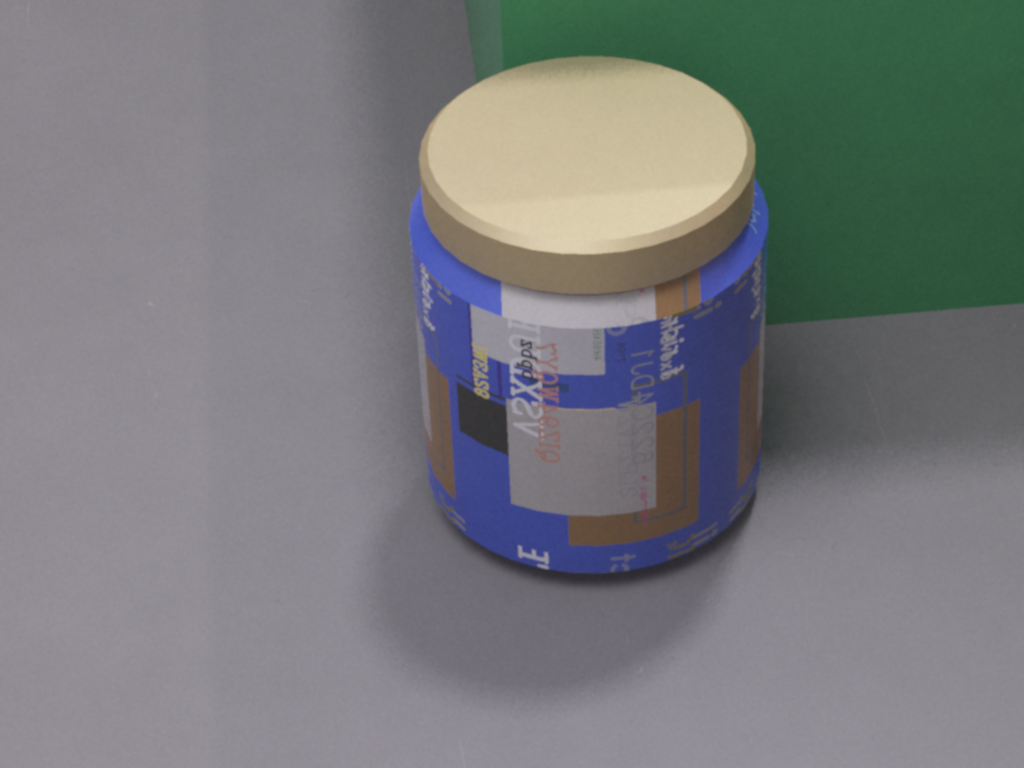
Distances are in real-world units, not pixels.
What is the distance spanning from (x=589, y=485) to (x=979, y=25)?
6.01 inches

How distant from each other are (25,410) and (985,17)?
26.3 cm

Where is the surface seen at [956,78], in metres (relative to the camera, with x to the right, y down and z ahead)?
(0.110, -0.076, 0.681)

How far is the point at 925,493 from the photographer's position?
67.4 centimetres

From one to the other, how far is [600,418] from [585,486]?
21 mm

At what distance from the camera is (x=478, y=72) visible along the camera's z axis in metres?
0.798

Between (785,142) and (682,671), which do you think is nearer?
(682,671)

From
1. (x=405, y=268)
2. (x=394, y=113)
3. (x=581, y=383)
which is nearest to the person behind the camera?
(x=581, y=383)

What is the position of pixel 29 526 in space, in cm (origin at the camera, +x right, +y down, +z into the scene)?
(-11.9, 3.5, 67.7)

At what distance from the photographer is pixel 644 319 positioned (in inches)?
23.70

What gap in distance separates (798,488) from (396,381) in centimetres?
11.0

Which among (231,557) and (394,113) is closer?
(231,557)

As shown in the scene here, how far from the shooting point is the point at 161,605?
0.654 m

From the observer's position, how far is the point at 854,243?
712 millimetres

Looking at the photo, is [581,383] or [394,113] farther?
[394,113]

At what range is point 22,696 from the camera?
63.2cm

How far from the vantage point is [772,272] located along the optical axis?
715 mm

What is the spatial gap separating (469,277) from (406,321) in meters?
0.124

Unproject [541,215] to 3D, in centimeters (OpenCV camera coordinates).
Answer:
(0.6, -3.7, 60.0)

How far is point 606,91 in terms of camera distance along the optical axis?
0.635 metres

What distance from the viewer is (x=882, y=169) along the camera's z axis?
0.697 meters

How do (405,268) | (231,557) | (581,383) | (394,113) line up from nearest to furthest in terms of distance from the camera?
1. (581,383)
2. (231,557)
3. (405,268)
4. (394,113)

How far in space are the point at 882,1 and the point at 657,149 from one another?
0.277 ft
